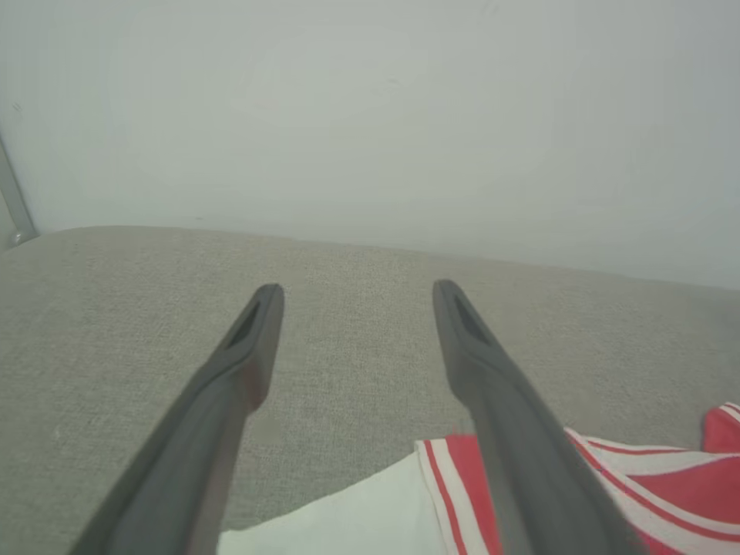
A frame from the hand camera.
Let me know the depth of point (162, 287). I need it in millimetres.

I'd estimate 310mm.

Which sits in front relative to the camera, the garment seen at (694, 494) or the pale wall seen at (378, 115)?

The garment is closest.

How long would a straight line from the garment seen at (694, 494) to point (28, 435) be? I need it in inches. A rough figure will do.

They're about 14in apart.

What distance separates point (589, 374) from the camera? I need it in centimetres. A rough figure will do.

I'd estimate 27cm.

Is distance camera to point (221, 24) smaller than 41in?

yes

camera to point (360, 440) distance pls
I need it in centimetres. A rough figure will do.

Point (360, 440) sits about 21cm away.

